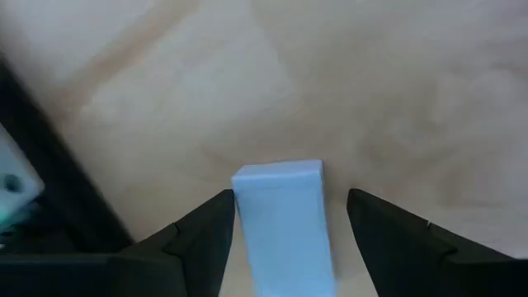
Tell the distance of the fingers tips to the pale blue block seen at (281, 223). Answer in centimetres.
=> Around 1.1 cm, I'd say.
